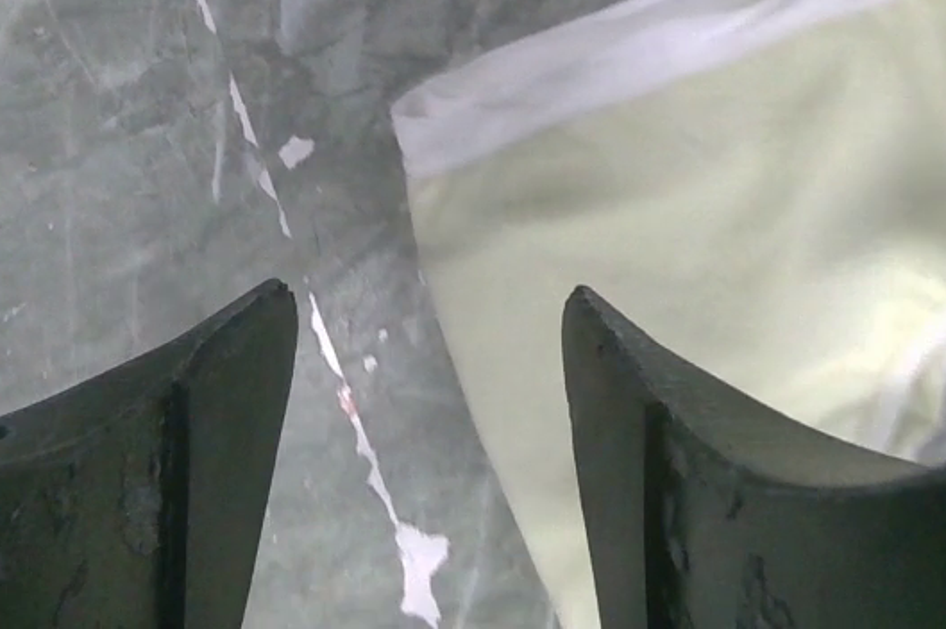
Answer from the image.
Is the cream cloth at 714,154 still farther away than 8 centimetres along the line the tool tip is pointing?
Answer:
no
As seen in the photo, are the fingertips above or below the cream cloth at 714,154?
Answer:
In the photo, the fingertips are below the cream cloth at 714,154.
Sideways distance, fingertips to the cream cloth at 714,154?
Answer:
Approximately 75 millimetres to the right.
